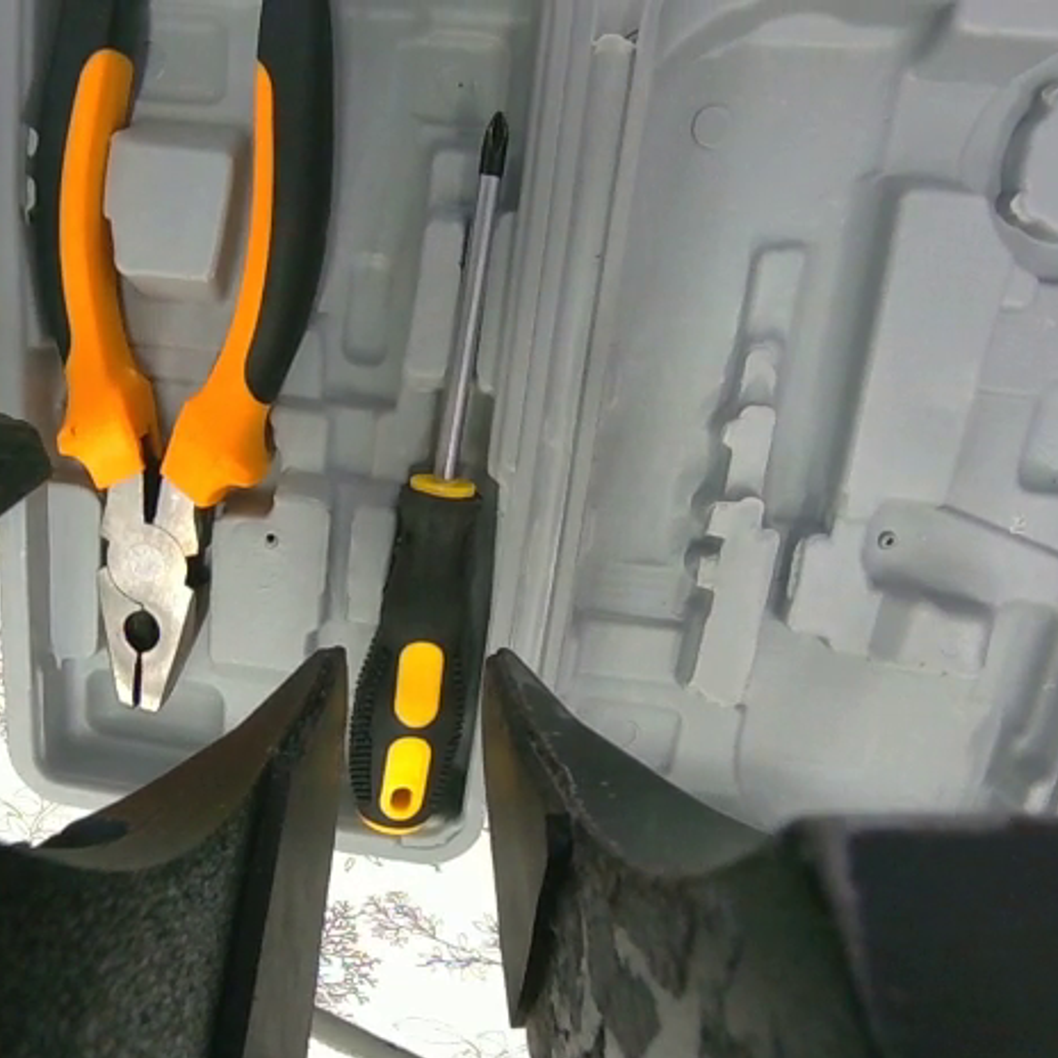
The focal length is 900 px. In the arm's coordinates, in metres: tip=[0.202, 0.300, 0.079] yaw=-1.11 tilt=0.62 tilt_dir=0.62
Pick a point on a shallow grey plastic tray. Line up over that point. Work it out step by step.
Shallow grey plastic tray: pixel (810, 363)
Going straight down, the gripper lands at: (441, 583)
Offset right in the image ≈ 0.080 m
Offset up in the image ≈ 0.046 m
Image right, in the arm's axes = (cos(yaw), sin(yaw)) = (cos(-1.11), sin(-1.11)) = (0.445, -0.896)
Image up, in the arm's axes = (-sin(yaw), cos(yaw)) = (0.896, 0.445)
Move = offset right × image right + offset up × image up = 0.080 × (0.445, -0.896) + 0.046 × (0.896, 0.445) = (0.077, -0.051) m
New position = tip + move = (0.202, 0.300) + (0.077, -0.051) = (0.279, 0.249) m
Length of the move = √(0.077² + (-0.051)²) = 0.092 m
Lined up to begin with (within 0.02 m)? 0.092 ≥ 0.02, so no
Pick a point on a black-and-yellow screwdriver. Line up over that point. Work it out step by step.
Black-and-yellow screwdriver: pixel (411, 705)
Going straight down, the gripper lands at: (441, 583)
Offset right in the image ≈ -0.006 m
Offset up in the image ≈ -0.027 m
Image right, in the arm's axes = (cos(yaw), sin(yaw)) = (cos(-1.11), sin(-1.11)) = (0.445, -0.896)
Image up, in the arm's axes = (-sin(yaw), cos(yaw)) = (0.896, 0.445)
Move = offset right × image right + offset up × image up = -0.006 × (0.445, -0.896) + (-0.027) × (0.896, 0.445) = (-0.027, -0.007) m
New position = tip + move = (0.202, 0.300) + (-0.027, -0.007) = (0.175, 0.293) m
Length of the move = √((-0.027)² + (-0.007)²) = 0.028 m
Lined up to begin with (within 0.02 m)? 0.028 ≥ 0.02, so no
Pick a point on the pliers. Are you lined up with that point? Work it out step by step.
Pliers: pixel (163, 489)
Going straight down, the gripper lands at: (441, 583)
Offset right in the image ≈ -0.064 m
Offset up in the image ≈ 0.019 m
Image right, in the arm's axes = (cos(yaw), sin(yaw)) = (cos(-1.11), sin(-1.11)) = (0.445, -0.896)
Image up, in the arm's axes = (-sin(yaw), cos(yaw)) = (0.896, 0.445)
Move = offset right × image right + offset up × image up = -0.064 × (0.445, -0.896) + 0.019 × (0.896, 0.445) = (-0.011, 0.066) m
New position = tip + move = (0.202, 0.300) + (-0.011, 0.066) = (0.191, 0.366) m
Length of the move = √((-0.011)² + 0.066²) = 0.067 m
Lined up (within 0.02 m)? 0.067 ≥ 0.02, so no
